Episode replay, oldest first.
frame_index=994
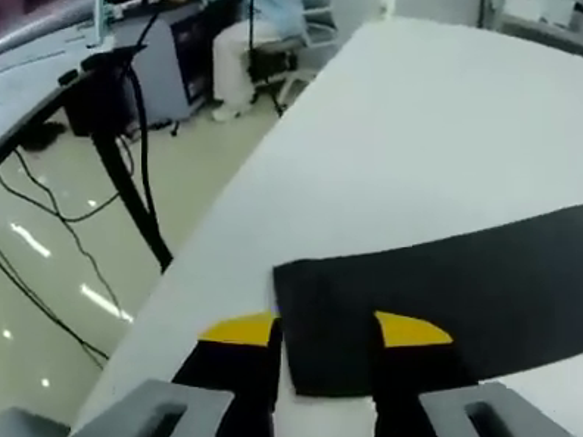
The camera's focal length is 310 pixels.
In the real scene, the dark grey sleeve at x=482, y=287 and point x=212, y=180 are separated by 1.528 m, point to point.
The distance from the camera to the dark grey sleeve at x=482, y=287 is 0.178 m.
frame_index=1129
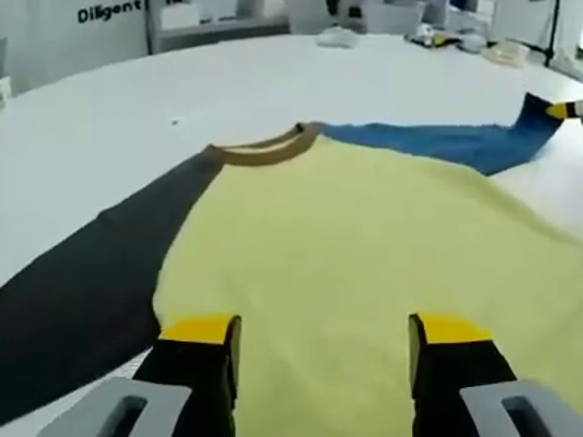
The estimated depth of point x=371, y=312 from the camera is 0.190 m.
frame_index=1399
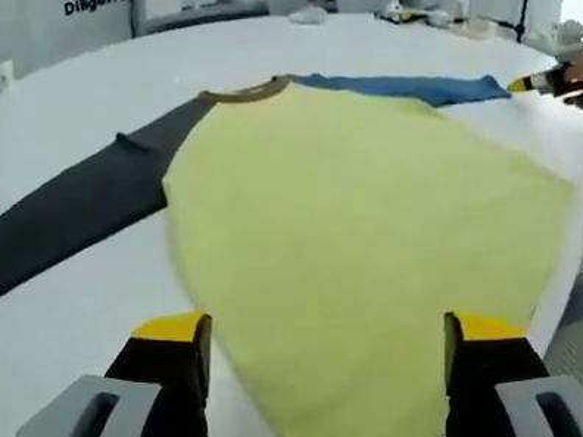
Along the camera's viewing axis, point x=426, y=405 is 0.130 m out.
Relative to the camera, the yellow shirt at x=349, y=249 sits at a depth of 0.210 m.
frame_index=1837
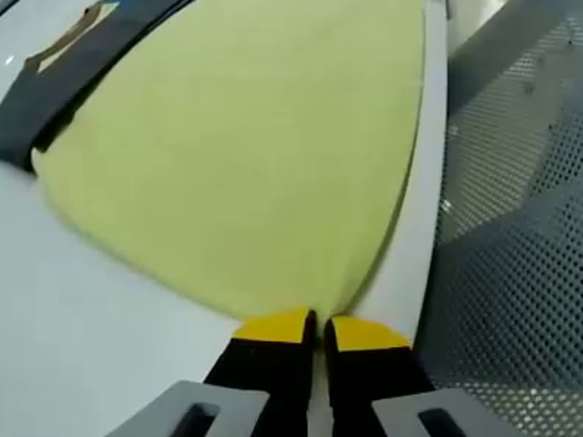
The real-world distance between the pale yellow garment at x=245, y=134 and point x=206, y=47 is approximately 0.110 m.
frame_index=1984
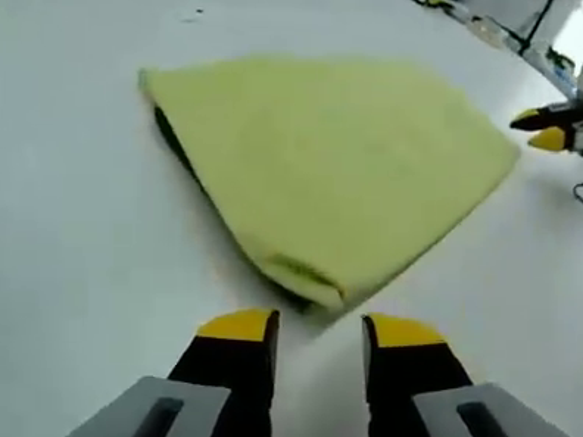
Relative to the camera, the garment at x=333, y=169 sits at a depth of 0.202 m.
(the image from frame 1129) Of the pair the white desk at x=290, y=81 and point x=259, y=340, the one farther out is the white desk at x=290, y=81.
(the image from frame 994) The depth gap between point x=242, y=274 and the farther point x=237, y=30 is 1.381 m.
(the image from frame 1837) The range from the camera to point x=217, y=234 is 0.149 m.
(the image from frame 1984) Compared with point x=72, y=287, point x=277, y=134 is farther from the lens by 0.090 m.
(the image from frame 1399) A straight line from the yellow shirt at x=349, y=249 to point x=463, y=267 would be 0.082 m long.
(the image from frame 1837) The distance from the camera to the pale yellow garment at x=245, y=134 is 0.176 m.
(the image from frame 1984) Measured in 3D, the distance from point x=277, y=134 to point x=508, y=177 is 0.262 m.
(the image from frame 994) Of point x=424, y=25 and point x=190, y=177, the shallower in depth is point x=424, y=25.
